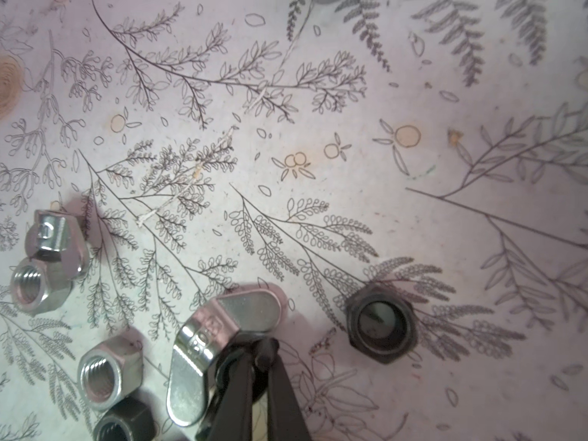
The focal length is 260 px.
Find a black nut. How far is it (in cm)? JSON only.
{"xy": [380, 316], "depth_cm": 9.4}
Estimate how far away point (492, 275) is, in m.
0.086
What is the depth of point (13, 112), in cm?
15.6
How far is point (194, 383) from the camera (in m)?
0.095
